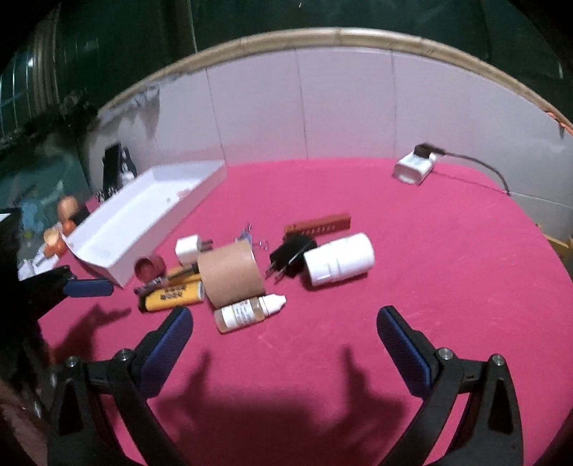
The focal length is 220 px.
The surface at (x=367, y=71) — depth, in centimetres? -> 32 centimetres
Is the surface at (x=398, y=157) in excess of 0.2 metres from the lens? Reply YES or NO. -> YES
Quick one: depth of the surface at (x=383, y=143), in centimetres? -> 41 centimetres
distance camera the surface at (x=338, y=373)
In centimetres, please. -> 14 centimetres
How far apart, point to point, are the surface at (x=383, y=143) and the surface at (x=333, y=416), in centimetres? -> 48 centimetres
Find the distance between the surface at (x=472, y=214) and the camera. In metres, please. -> 0.25 metres
